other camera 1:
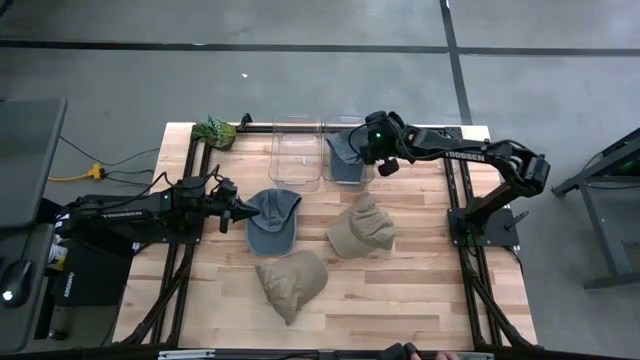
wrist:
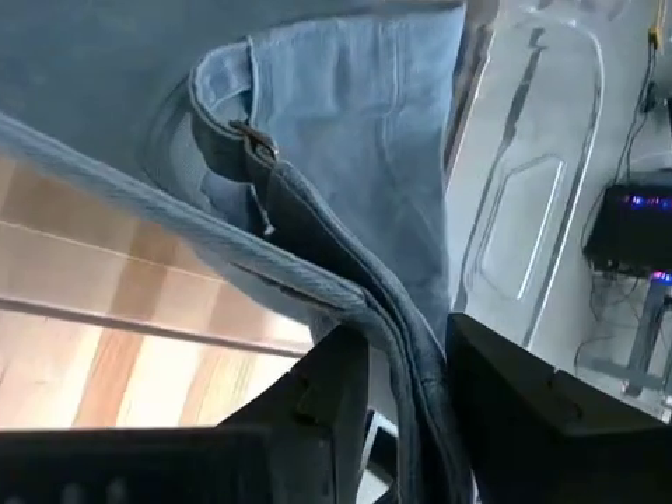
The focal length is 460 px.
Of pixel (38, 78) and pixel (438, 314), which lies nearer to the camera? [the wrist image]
pixel (438, 314)

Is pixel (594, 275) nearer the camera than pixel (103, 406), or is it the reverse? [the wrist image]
pixel (103, 406)

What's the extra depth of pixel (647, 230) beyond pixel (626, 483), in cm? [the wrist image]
218.6

